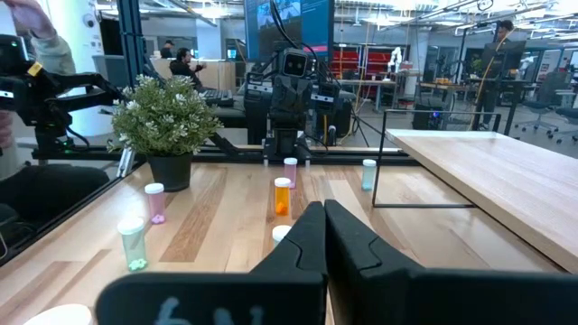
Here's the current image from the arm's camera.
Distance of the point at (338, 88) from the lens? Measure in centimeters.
59.9 centimeters, roughly.
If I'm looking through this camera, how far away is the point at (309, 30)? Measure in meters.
Roughly 1.071 meters.
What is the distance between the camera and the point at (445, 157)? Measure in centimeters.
Its depth is about 36.1 centimeters.
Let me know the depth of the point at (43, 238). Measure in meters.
It's 0.431 meters away.
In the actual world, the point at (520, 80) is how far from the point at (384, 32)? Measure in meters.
~1.959 meters
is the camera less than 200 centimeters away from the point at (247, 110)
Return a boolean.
True
